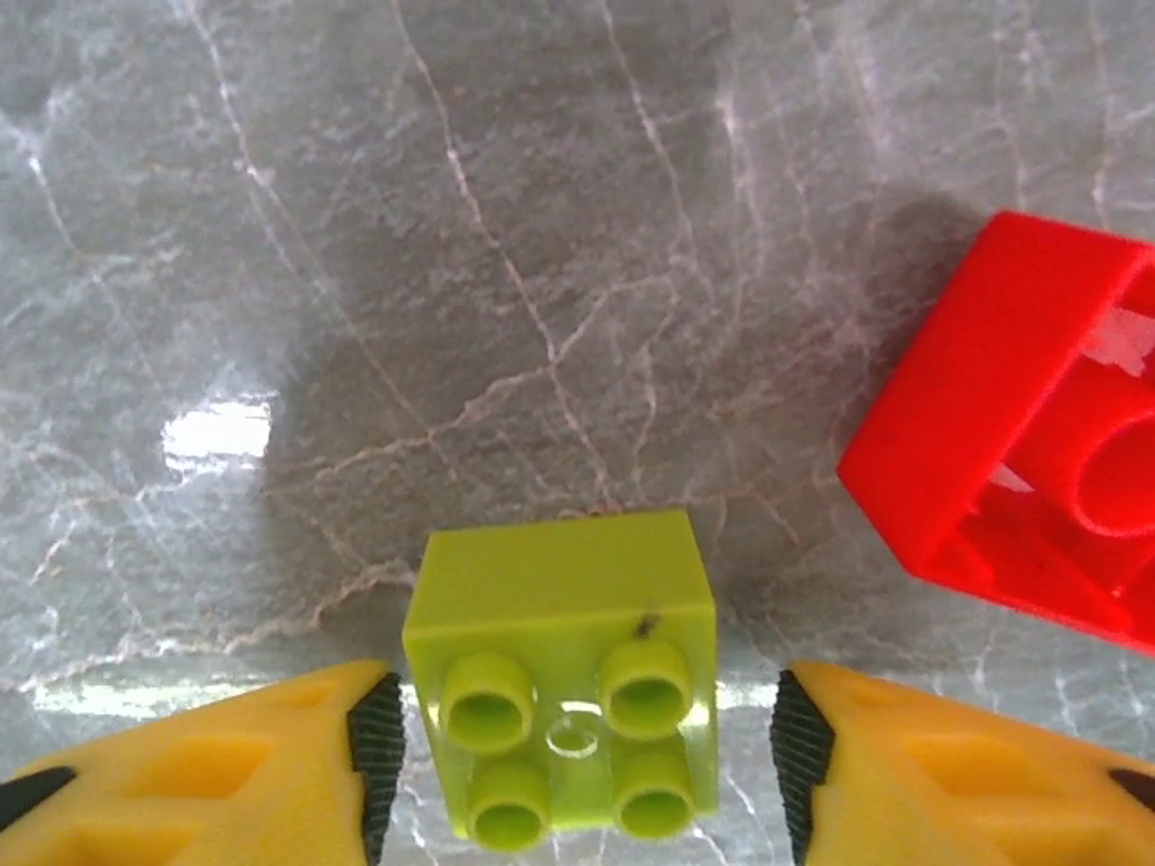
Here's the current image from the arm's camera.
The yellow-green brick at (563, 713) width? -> 3.1 cm.
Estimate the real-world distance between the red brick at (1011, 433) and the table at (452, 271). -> 5.4 cm.
